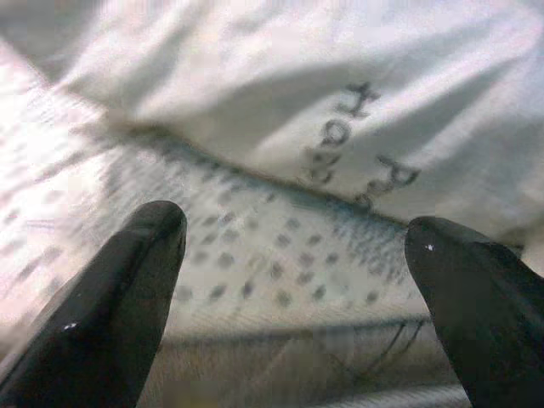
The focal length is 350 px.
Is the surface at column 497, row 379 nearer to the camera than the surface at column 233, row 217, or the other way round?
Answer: surface at column 497, row 379
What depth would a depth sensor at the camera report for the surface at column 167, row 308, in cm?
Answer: 8.7
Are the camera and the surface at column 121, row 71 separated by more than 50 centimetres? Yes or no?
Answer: no
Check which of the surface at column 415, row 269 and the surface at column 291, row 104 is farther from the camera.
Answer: surface at column 291, row 104
